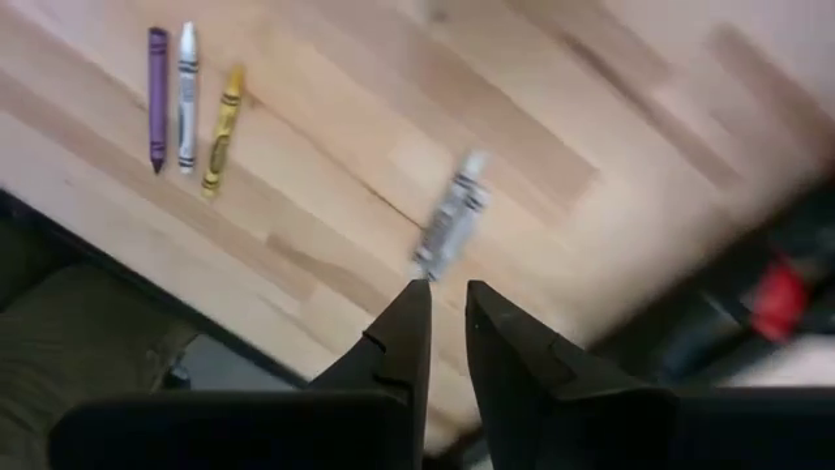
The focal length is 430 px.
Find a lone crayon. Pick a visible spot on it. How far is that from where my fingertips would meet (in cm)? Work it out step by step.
Where the fingertips would meet: at (456, 304), depth ~ 10.9 cm
Lone crayon: at (450, 225), depth ~ 26.7 cm
Forward = object depth - fingertip depth = 26.7 - 10.9 = 15.8 cm
Right of the fingertips ~ 1.2 cm
Down from the fingertips ~ -2.3 cm
Distance = sqrt(forward**2 + right**2 + down**2) = sqrt(15.8**2 + 1.2**2 + (-2.3)**2) = 16.0 cm
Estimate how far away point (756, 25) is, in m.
0.19
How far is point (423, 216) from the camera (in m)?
0.27
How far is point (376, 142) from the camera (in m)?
0.25
